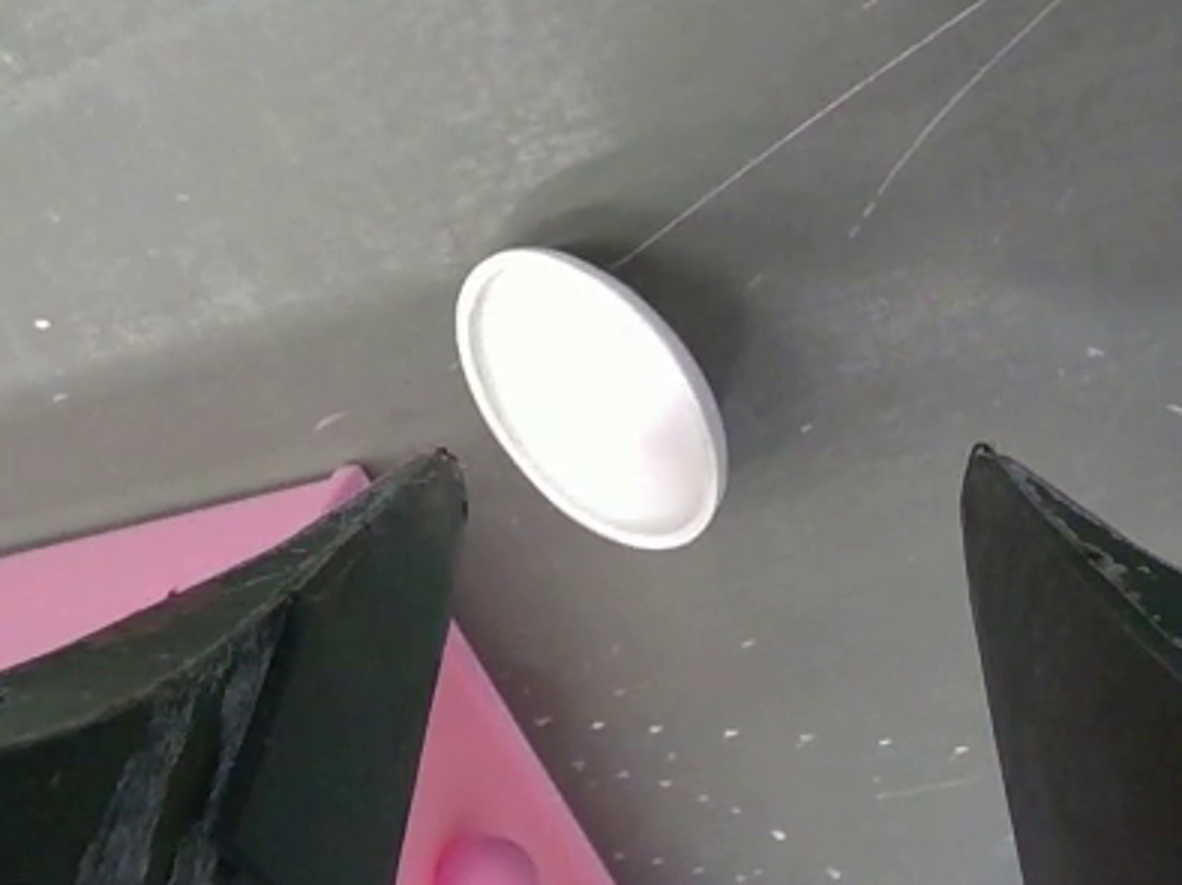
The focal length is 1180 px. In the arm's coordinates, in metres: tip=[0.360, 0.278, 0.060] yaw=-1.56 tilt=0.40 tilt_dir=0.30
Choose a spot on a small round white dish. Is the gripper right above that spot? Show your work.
Small round white dish: at (598, 400)
Where the gripper would land: (729, 400)
Offset right in the picture ≈ -0.022 m
Offset up in the picture ≈ -0.011 m
Picture right, in the arm's axes = (cos(yaw), sin(yaw)) = (cos(-1.56), sin(-1.56)) = (0.011, -1.000)
Picture up, in the arm's axes = (-sin(yaw), cos(yaw)) = (1.000, 0.011)
Move = offset right · picture right + offset up · picture up = -0.022 · (0.011, -1.000) + (-0.011) · (1.000, 0.011) = (-0.011, 0.022) m
Target = tip + move = (0.360, 0.278) + (-0.011, 0.022) = (0.349, 0.300) m
Distance to move = √((-0.011)² + 0.022²) = 0.025 m
Lined up (within 0.02 m)? 0.025 ≥ 0.02, so no
